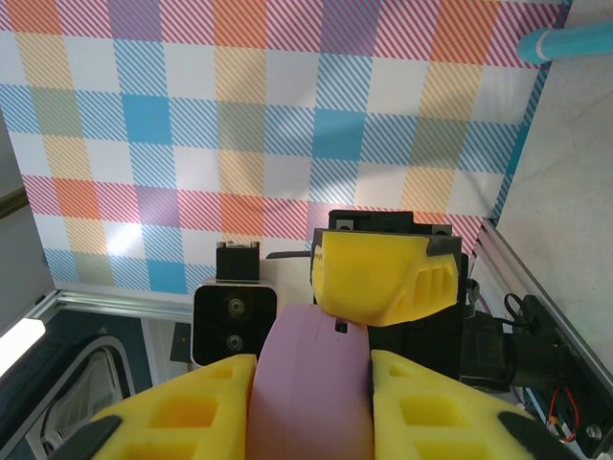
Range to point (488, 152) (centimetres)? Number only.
65.4
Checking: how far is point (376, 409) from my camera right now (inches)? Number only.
2.7
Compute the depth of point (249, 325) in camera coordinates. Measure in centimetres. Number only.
18.3
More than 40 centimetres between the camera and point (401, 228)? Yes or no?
No
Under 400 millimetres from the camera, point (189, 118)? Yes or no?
No
